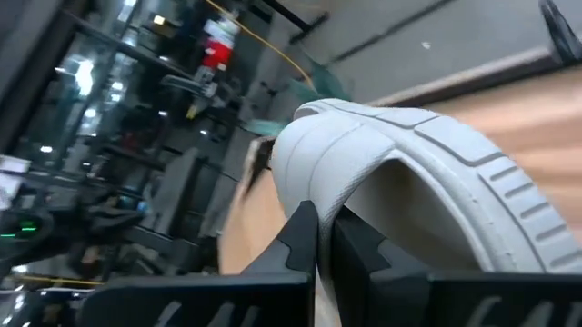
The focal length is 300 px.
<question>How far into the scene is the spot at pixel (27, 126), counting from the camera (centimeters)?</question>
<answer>294.9 centimeters</answer>
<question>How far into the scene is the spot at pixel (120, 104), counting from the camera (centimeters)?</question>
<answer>336.7 centimeters</answer>
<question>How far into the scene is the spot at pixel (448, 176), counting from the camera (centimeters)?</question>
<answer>8.3 centimeters</answer>
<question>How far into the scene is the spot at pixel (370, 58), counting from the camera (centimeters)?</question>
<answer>242.5 centimeters</answer>
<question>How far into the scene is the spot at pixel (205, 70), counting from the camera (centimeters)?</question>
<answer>264.2 centimeters</answer>
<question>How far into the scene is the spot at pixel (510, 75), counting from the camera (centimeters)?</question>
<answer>38.6 centimeters</answer>
